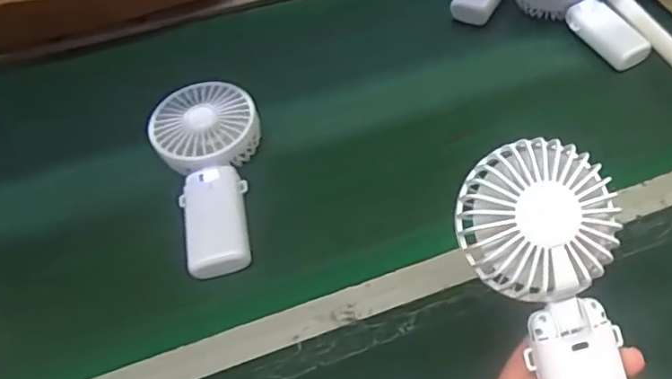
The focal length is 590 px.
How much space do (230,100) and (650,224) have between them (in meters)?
0.38

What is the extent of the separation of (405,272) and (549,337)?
17.9cm

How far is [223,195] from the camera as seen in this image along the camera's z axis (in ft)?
1.69

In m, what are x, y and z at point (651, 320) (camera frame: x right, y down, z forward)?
(0.222, 0.093, 0.386)

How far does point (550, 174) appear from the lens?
0.962ft

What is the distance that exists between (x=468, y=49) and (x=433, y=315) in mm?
328

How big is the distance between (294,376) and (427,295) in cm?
10.8

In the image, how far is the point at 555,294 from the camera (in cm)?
28.9

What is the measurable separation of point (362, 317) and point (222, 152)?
193 millimetres

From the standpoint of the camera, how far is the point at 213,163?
534 millimetres

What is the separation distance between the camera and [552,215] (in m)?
0.29

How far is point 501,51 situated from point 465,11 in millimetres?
60

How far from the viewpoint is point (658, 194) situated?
1.500ft

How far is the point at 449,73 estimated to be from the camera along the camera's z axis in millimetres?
624

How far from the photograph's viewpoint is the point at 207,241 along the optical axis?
0.49 metres

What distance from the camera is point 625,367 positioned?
291 mm

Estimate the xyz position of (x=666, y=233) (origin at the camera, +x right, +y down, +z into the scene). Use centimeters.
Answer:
(25.8, 3.6, 42.5)

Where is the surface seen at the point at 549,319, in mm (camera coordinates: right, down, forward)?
(111, 68, 295)
